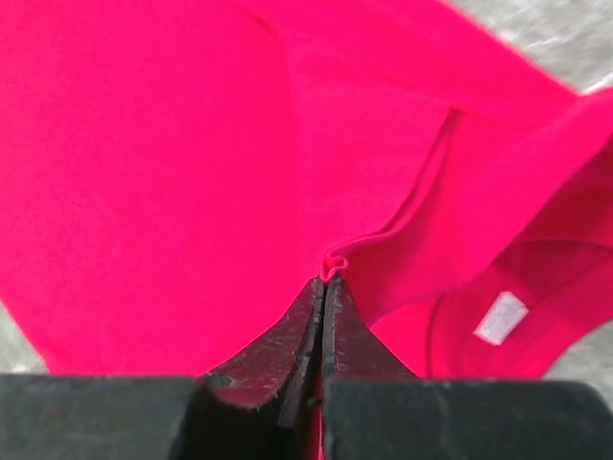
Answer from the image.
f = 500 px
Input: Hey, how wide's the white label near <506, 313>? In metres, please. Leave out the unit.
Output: 0.016
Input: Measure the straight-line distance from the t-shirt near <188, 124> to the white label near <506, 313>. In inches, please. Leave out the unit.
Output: 9.5
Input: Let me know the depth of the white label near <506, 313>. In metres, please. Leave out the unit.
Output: 0.257
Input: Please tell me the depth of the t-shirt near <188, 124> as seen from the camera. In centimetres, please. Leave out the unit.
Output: 34.3
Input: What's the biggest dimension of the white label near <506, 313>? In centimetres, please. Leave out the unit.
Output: 2.9
